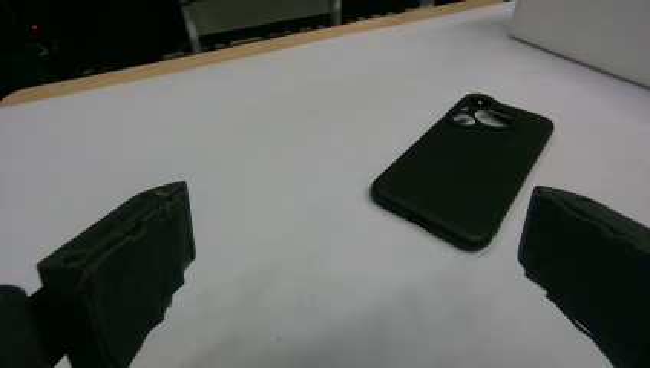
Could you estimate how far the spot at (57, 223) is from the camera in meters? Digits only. 0.20
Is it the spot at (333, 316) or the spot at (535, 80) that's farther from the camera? spot at (535, 80)
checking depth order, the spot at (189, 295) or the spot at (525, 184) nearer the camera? spot at (189, 295)
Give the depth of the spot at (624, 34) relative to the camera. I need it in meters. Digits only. 0.32
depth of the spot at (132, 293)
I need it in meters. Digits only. 0.07
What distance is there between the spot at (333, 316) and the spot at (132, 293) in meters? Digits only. 0.11
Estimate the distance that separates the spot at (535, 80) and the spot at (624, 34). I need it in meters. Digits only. 0.08
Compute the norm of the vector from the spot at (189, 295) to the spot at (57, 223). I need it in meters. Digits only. 0.11
